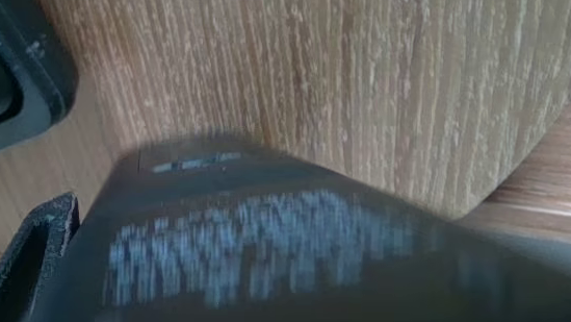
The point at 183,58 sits 21 cm from the camera.
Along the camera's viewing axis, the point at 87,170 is 25 cm out.
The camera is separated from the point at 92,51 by 22 cm.
